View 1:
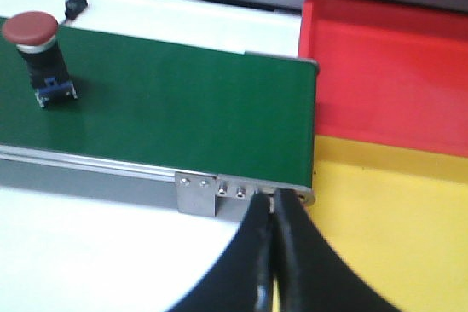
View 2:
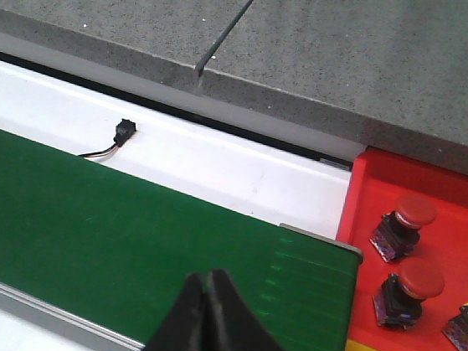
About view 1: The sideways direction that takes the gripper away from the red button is right.
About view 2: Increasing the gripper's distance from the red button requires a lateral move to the left.
